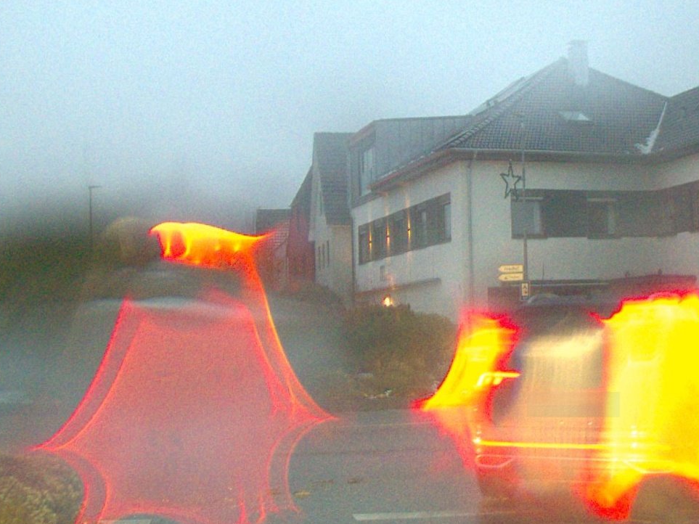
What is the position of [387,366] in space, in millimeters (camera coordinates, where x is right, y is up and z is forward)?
(632, -1669, 19669)

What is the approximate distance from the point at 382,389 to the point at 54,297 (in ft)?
18.3

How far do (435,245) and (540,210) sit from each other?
14.3ft

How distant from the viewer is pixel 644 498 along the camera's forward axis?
26.9 feet

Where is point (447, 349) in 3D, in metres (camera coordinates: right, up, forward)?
(2.17, -1.85, 25.82)

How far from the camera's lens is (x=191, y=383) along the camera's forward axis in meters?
19.7

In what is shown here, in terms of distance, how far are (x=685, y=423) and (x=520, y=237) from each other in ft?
114

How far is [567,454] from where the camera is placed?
835cm

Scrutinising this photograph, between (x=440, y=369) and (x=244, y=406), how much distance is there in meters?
5.00

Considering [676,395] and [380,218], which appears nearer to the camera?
[676,395]

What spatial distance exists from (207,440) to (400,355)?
555cm

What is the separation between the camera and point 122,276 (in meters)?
20.1

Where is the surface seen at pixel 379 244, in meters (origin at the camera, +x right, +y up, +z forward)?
(1.38, 0.73, 52.76)

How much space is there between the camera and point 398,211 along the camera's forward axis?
49766mm

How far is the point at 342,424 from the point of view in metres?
15.3

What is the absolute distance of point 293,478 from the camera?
10.6 meters

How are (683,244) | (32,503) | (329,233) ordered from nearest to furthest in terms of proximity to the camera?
(32,503), (683,244), (329,233)

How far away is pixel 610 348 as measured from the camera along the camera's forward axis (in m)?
8.41

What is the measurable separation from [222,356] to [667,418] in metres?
14.3

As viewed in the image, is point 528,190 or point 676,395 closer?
point 676,395

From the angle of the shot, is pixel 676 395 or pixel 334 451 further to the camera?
pixel 334 451

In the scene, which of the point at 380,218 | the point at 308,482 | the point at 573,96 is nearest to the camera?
the point at 308,482

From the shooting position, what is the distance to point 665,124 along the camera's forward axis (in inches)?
1822
